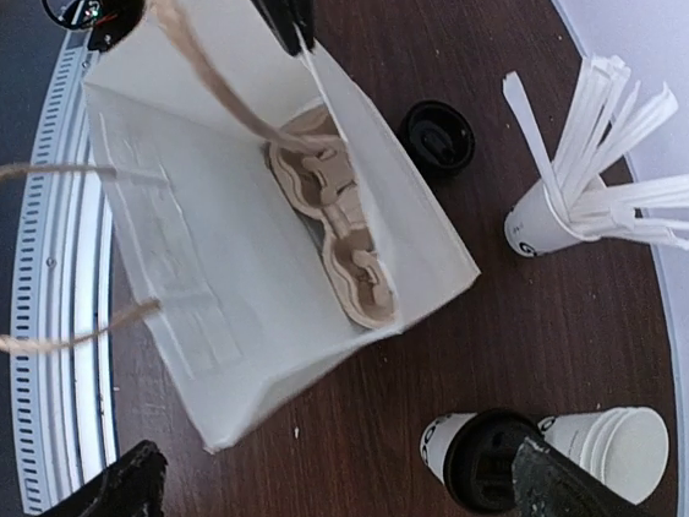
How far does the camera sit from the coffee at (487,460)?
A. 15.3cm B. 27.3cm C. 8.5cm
B
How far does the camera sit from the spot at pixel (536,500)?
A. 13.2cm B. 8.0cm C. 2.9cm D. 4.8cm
B
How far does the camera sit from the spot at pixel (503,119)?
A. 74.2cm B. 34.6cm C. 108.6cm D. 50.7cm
D
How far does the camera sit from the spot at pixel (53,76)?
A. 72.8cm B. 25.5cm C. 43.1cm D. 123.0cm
C
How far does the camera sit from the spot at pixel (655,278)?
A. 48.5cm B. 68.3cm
A
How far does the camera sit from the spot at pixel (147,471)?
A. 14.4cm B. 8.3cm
B
